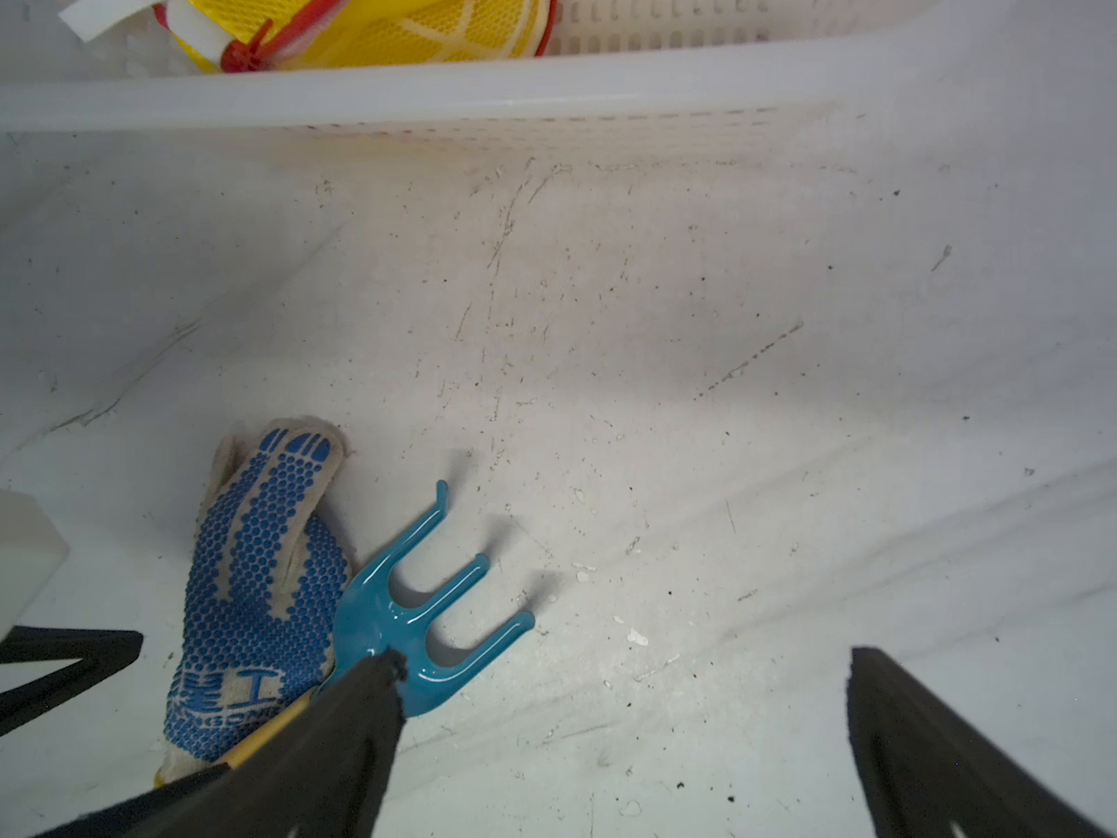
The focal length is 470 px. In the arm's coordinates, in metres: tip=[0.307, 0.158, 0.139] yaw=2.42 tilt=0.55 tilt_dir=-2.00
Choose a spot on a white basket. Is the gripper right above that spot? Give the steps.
White basket: pixel (692, 77)
Spot straight below the gripper: (665, 544)
Offset right in the picture ≈ 0.014 m
Offset up in the picture ≈ 0.129 m
Picture right, in the arm's axes = (cos(yaw), sin(yaw)) = (cos(2.42), sin(2.42)) = (-0.751, 0.661)
Picture up, in the arm's axes = (-sin(yaw), cos(yaw)) = (-0.661, -0.751)
Move = offset right · picture right + offset up · picture up = 0.014 · (-0.751, 0.661) + 0.129 · (-0.661, -0.751) = (-0.096, -0.088) m
Goal = tip + move = (0.307, 0.158) + (-0.096, -0.088) = (0.211, 0.070) m
Length of the move = √((-0.096)² + (-0.088)²) = 0.130 m
Lined up (within 0.02 m)? 0.130 ≥ 0.02, so no
